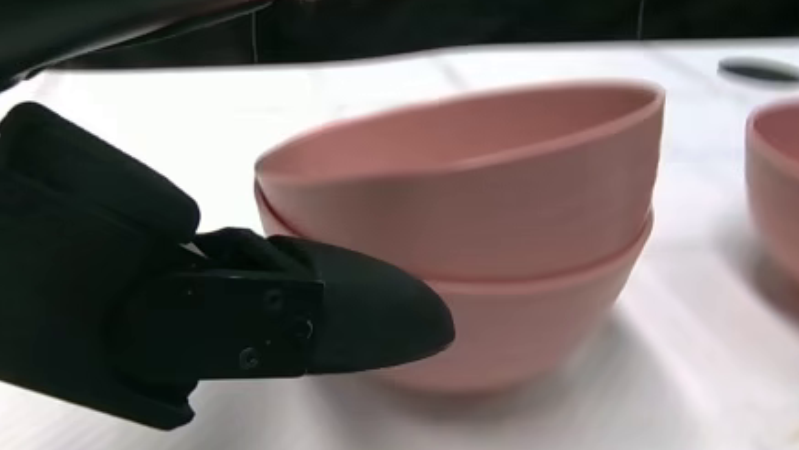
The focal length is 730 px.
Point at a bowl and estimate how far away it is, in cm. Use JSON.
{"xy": [507, 185], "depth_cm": 16.0}
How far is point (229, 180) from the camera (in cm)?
35.3
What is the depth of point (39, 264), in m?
0.09
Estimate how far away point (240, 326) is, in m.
0.10
